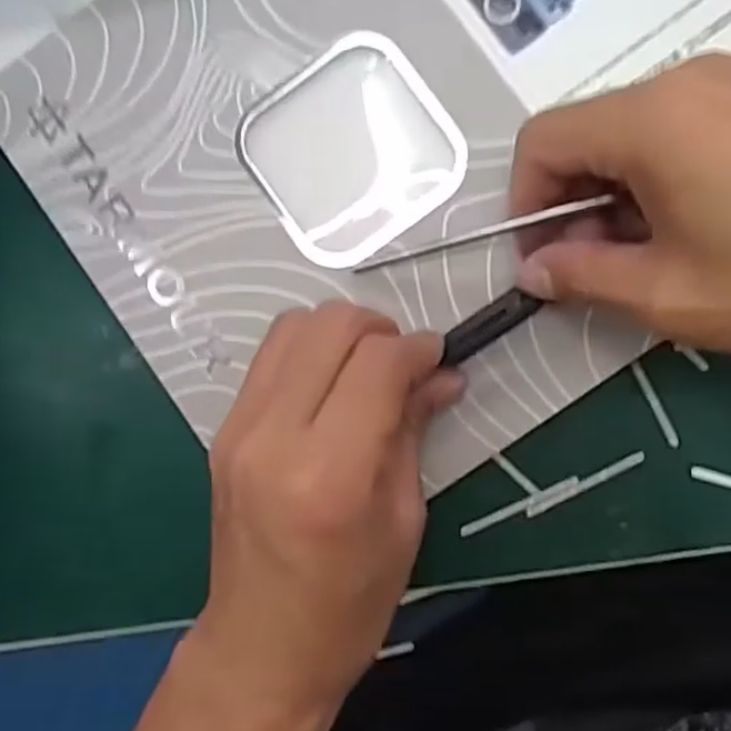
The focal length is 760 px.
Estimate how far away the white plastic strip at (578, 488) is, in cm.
26.2
